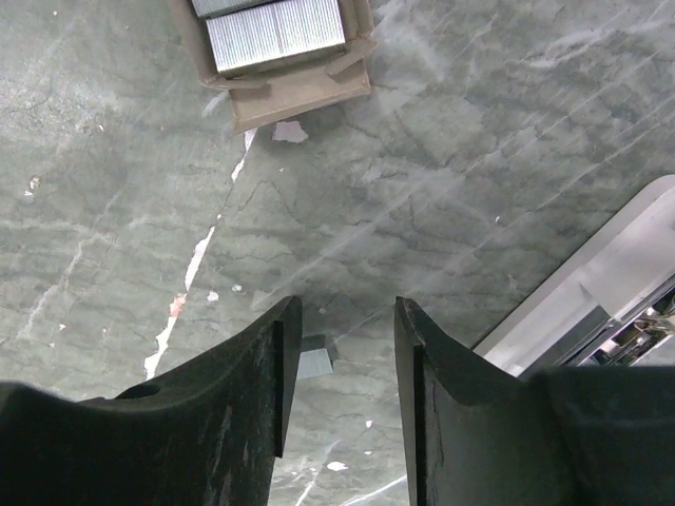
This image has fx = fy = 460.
(1) How much further from the lens than the spot at 141,197 is the spot at 397,407, in millimetres? Answer in a sentence.
Solution: It's 44 mm farther away.
(2) How far is the spot at 565,220 located from the spot at 141,197, in millimetres? Tell me briefly.
Solution: ~128 mm
(3) Quick one: depth of the spot at 245,278, in millimetres? Answer in a sentence.
Solution: I'd say 148 mm.
